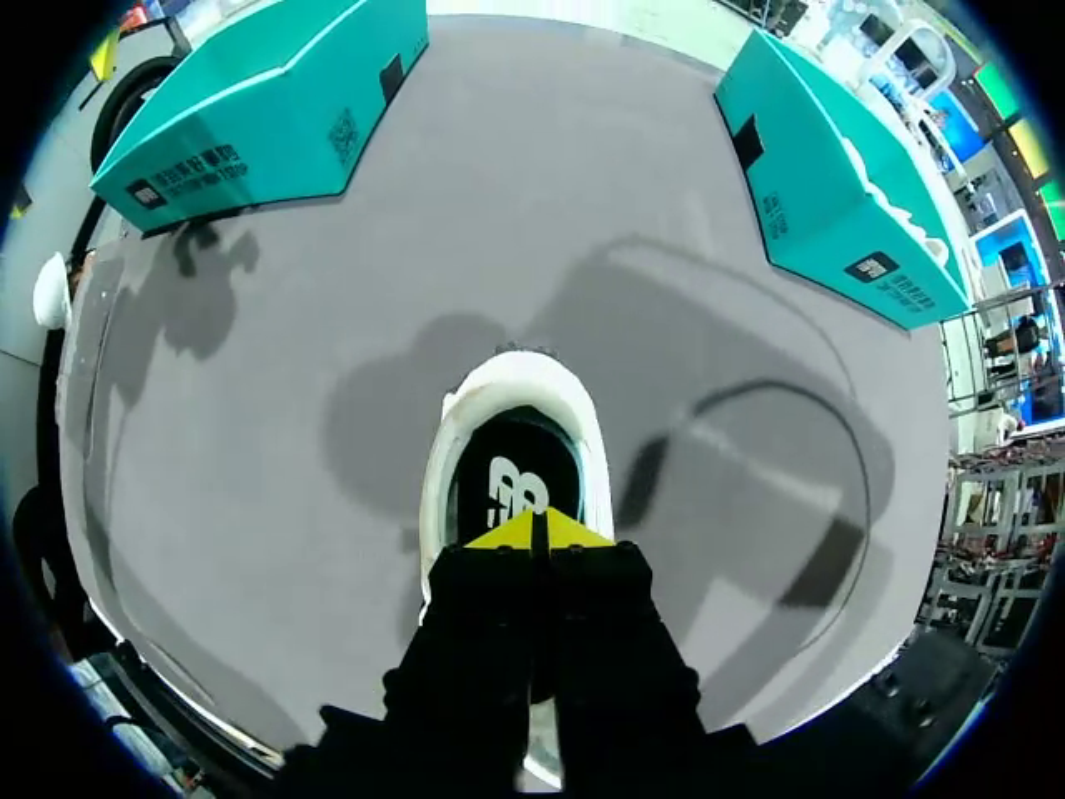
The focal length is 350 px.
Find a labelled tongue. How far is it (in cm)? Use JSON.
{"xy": [516, 466], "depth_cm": 14.6}
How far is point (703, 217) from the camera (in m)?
0.277
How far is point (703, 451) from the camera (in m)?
0.242
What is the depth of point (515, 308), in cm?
24.0
